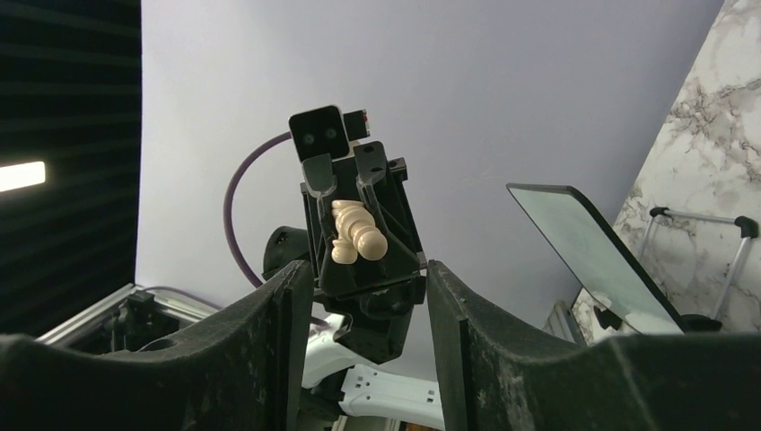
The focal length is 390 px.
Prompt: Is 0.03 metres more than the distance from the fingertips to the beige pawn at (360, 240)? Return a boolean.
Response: true

